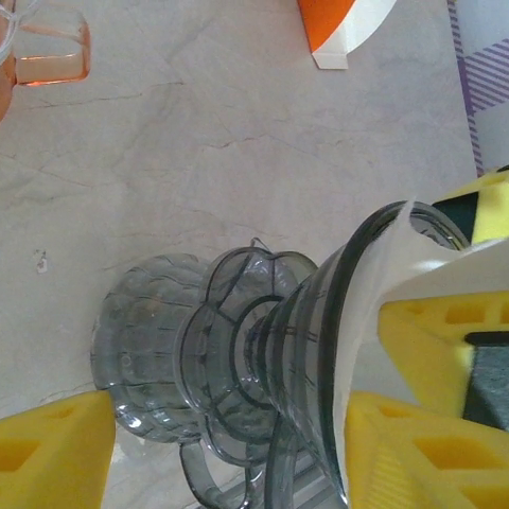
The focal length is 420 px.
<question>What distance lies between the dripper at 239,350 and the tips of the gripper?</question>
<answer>About 8 centimeters</answer>
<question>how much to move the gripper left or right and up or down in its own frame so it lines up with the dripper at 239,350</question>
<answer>Right: 1 centimeter and down: 4 centimeters</answer>
